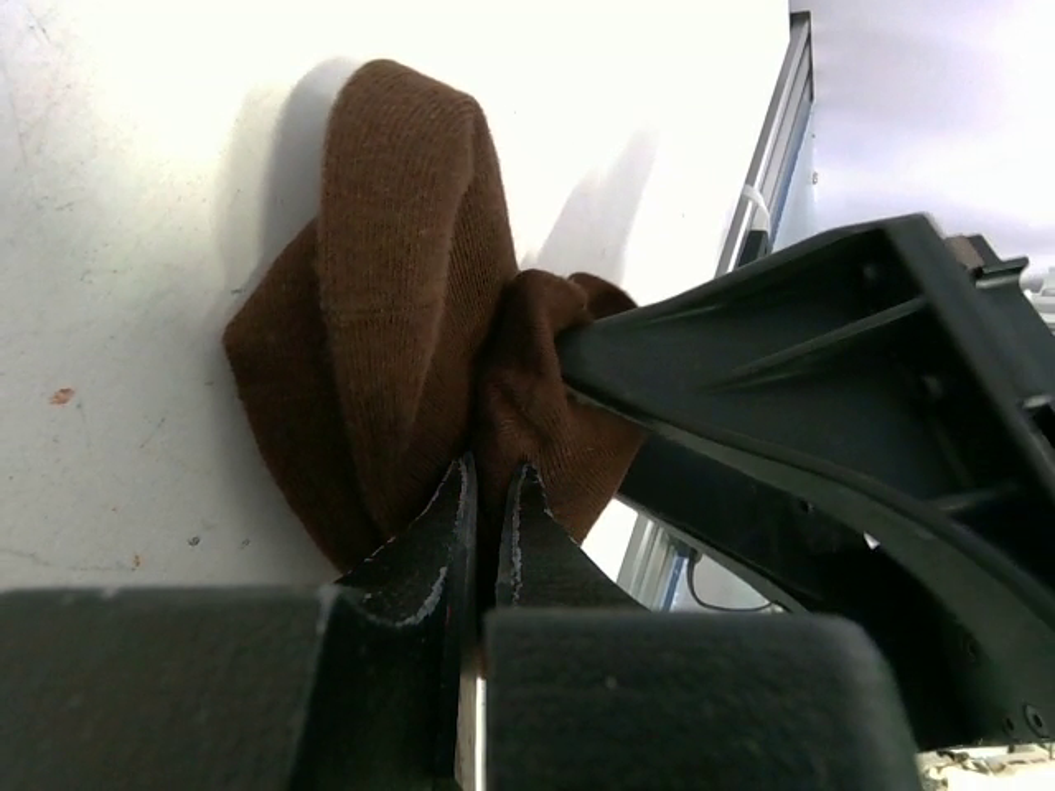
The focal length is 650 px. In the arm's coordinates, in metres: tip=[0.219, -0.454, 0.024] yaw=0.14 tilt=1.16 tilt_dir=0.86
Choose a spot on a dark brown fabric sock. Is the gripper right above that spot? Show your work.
Dark brown fabric sock: at (389, 346)
Going straight down, the gripper lands at: (499, 476)
Offset right in the picture: about -0.039 m
Offset up in the picture: about 0.035 m
Picture right, in the arm's axes = (cos(yaw), sin(yaw)) = (cos(0.14), sin(0.14)) = (0.990, 0.140)
Picture up, in the arm's axes = (-sin(yaw), cos(yaw)) = (-0.140, 0.990)
Move = offset right * picture right + offset up * picture up = -0.039 * (0.990, 0.140) + 0.035 * (-0.140, 0.990) = (-0.044, 0.029) m
Target = tip + move = (0.219, -0.454) + (-0.044, 0.029) = (0.175, -0.425) m
Length of the move = sqrt((-0.044)^2 + 0.029^2) = 0.053 m
Lined up (within 0.02 m)? 0.053 >= 0.02, so no
